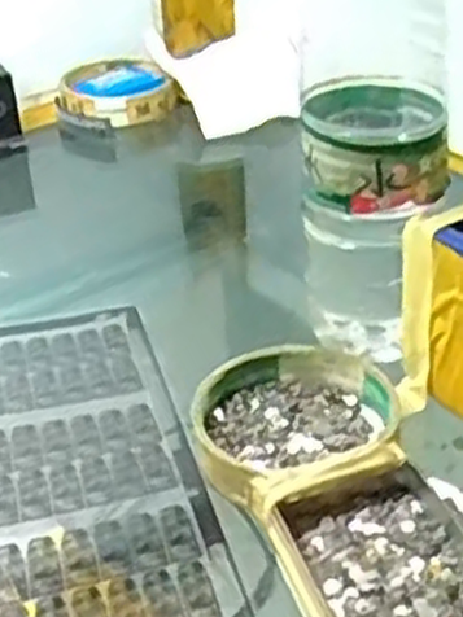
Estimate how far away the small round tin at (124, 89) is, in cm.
73.4
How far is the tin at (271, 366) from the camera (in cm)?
40.4
